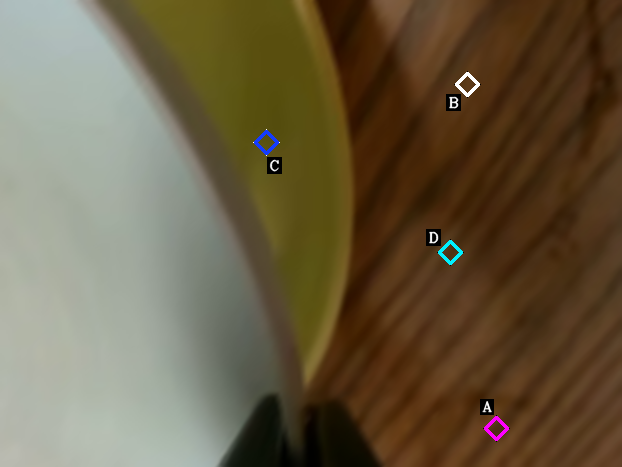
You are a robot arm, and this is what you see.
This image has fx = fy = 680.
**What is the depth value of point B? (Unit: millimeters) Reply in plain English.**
About 123 millimeters.

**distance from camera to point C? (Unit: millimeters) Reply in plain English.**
Point C sits about 130 millimeters away.

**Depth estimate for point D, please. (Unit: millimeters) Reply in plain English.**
Its depth is about 139 millimeters.

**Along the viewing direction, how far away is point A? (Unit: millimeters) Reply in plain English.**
Its depth is about 156 millimeters.

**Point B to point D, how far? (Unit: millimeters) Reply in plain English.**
Somewhere around 35 millimeters.

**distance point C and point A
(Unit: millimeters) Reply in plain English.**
The distance is about 84 millimeters.

